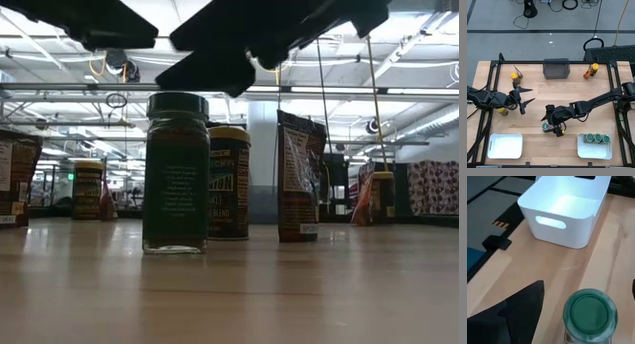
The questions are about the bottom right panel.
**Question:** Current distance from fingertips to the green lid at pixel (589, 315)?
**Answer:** 2.5 centimetres

